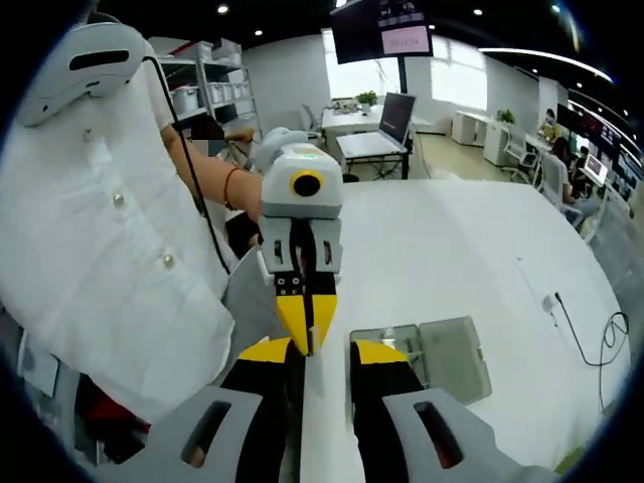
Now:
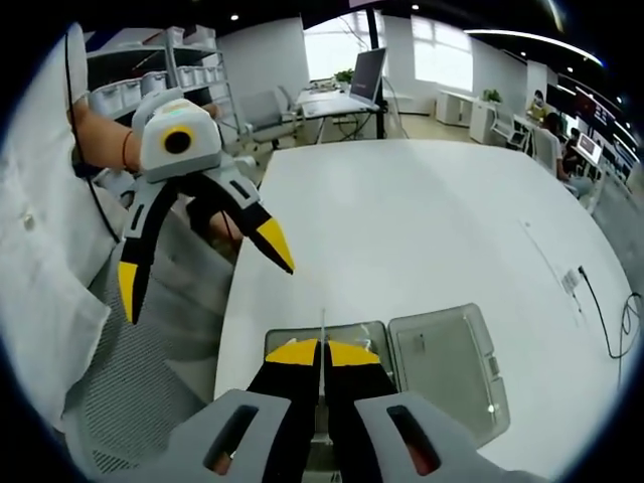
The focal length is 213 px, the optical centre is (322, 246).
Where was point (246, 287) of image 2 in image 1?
hidden
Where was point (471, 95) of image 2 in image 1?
[485, 114]
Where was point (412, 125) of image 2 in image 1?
[428, 144]
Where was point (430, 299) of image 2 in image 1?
[442, 313]
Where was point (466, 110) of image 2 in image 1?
[481, 129]
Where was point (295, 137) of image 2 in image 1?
hidden
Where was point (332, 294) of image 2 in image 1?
[382, 309]
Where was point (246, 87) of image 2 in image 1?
[270, 103]
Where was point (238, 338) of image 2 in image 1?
hidden
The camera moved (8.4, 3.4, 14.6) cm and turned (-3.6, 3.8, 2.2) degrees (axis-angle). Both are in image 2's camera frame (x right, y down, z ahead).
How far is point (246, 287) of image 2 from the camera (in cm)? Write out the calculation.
Match in image 1: hidden, so can't triangulate
Depth by eye ≈ 29.3 cm
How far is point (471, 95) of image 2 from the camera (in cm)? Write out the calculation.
Match in image 1: (485, 114)
Lens distortion: too large to triangulate
Depth by eye ≈ 312.1 cm
